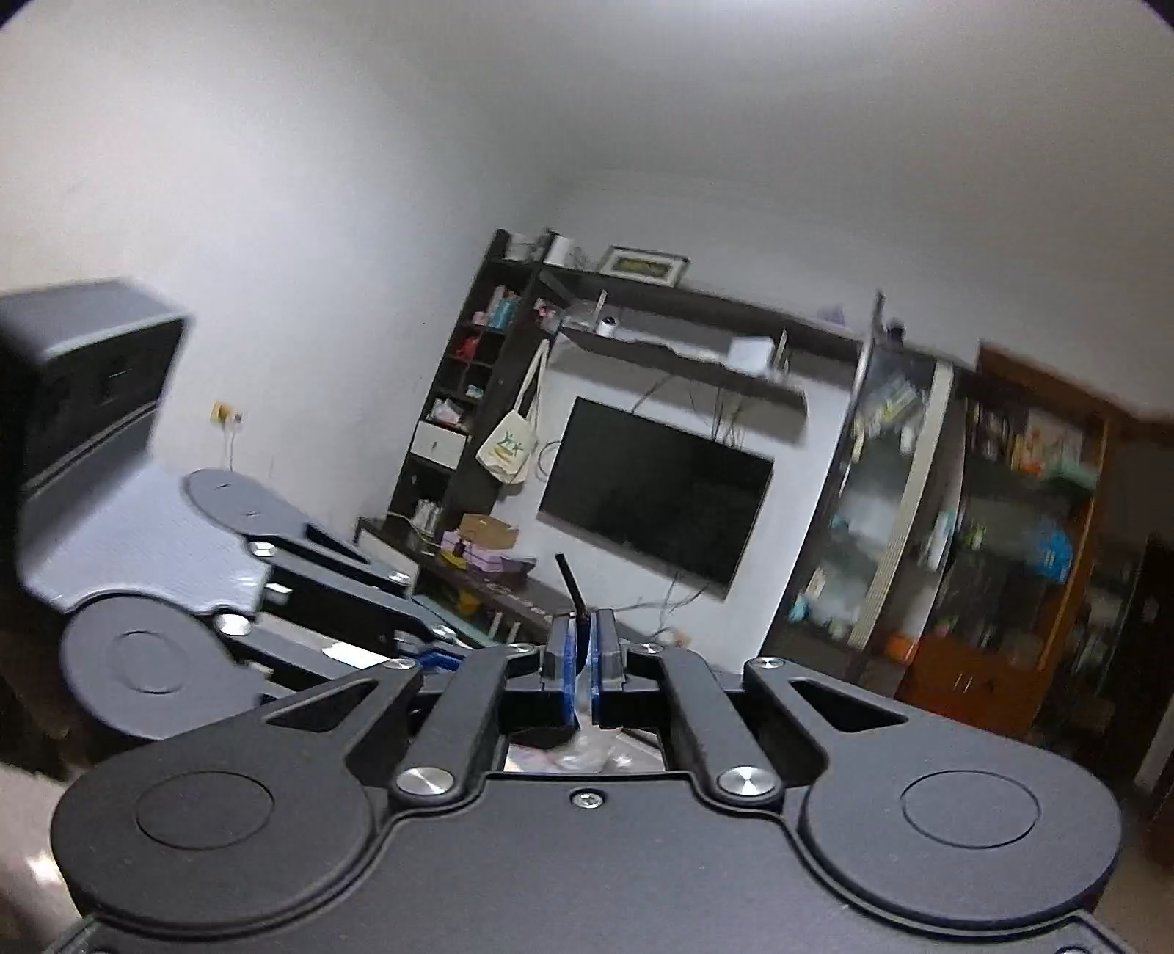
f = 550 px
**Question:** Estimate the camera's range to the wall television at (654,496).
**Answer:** 258.4 cm

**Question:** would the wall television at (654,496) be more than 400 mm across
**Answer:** yes

